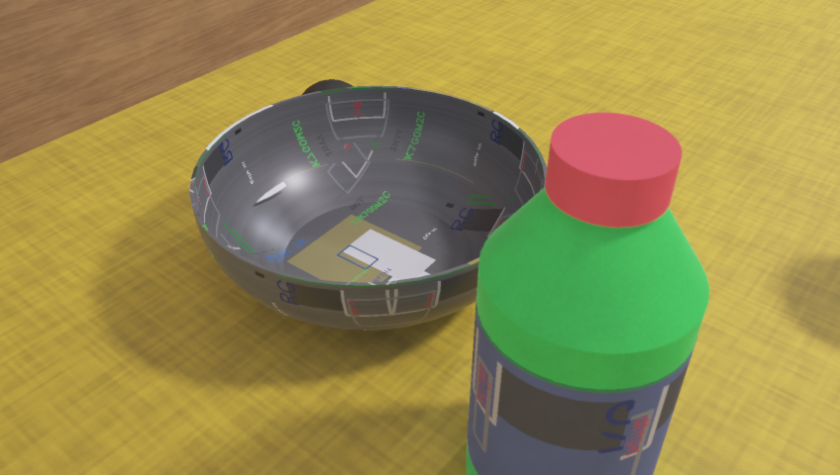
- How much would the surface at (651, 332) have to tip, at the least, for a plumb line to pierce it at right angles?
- 56 deg.
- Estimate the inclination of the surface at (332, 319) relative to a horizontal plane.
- 68 deg.
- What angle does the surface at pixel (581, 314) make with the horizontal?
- 56 deg.
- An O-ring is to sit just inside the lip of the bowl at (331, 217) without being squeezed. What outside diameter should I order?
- 14.0 cm.
